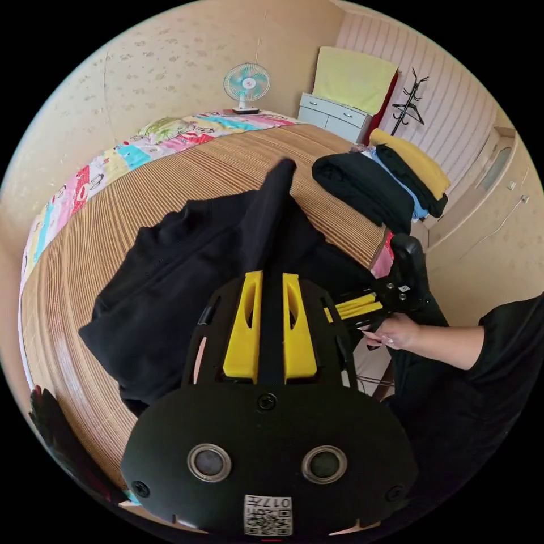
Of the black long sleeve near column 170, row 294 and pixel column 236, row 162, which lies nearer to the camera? The black long sleeve near column 170, row 294
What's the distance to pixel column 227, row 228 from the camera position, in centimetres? 31.0 centimetres
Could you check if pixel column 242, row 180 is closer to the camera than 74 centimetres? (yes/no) Yes
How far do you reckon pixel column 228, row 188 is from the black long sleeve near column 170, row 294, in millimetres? 326 millimetres
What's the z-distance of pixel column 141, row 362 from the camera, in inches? 6.8 inches
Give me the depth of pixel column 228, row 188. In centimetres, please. 40.1 centimetres
